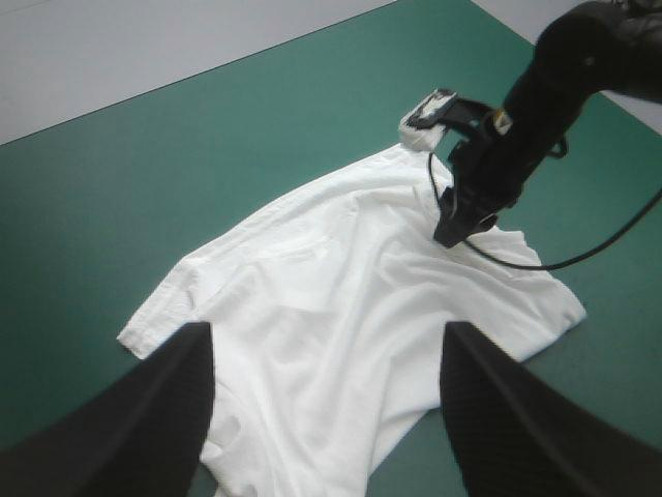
**Would the hand remain short of the cloth at pixel column 327, row 297 following a 20 cm forward move along its axis? True or false?**
True.

